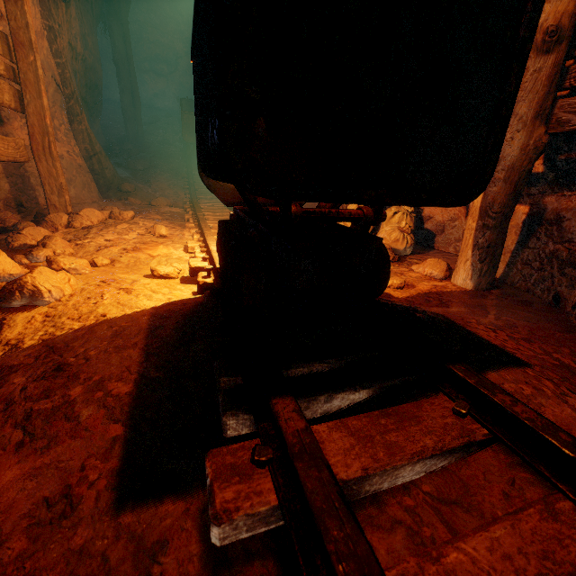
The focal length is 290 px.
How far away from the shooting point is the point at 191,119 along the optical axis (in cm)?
774

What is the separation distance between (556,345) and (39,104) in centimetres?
525

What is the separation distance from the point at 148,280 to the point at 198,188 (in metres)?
5.93

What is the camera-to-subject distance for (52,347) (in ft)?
4.51

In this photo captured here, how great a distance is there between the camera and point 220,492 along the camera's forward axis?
0.70 meters

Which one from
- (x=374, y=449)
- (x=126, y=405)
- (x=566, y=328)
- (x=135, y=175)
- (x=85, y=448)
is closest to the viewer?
(x=374, y=449)

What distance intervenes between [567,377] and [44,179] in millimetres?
5121

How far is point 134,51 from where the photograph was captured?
11.8 m

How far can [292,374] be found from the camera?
121cm

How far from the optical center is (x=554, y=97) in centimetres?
217

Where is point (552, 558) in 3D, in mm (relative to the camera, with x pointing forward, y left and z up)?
(620, -569, -582)

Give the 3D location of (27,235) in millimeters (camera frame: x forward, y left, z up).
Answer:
(2959, 2677, 541)

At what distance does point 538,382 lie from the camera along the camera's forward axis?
3.93 feet

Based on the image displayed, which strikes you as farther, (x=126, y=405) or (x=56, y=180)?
(x=56, y=180)

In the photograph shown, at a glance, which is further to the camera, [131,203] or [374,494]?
[131,203]

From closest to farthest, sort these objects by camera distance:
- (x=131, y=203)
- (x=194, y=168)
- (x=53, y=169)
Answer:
(x=53, y=169), (x=131, y=203), (x=194, y=168)

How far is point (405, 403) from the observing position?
3.62ft

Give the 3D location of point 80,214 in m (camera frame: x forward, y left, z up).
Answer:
(3.51, 2.53, 0.89)

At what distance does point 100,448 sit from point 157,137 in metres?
11.8

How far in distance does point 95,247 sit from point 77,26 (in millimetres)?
6087

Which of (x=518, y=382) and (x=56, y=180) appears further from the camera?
(x=56, y=180)

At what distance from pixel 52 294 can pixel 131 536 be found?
170cm

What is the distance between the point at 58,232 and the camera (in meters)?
3.22
